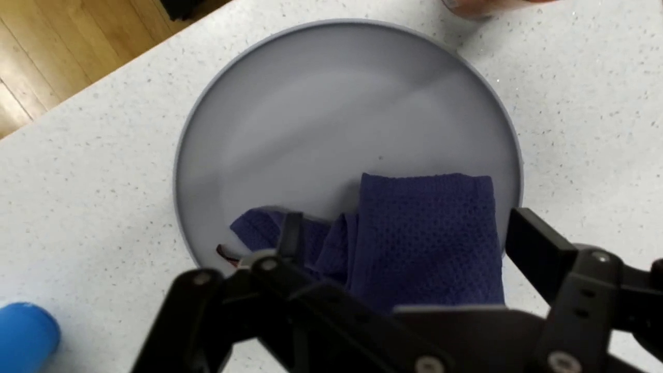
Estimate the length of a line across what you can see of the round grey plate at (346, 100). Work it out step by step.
Real size ≈ 24.3 cm
Edge pixels: (177, 158), (509, 121)
Size in the image = √((509 - 177)² + (158 - 121)²) = 334 px
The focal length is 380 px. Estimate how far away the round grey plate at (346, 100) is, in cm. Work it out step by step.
Depth = focal length · real size / size in the image = 380 · 24.3 / 334 = 27.6 cm
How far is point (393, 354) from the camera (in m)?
0.072
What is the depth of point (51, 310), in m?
0.343
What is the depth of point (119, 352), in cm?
35.7
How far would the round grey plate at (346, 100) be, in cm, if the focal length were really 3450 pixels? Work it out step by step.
Depth = focal length · real size / size in the image = 3450 · 24.3 / 334 = 251.0 cm
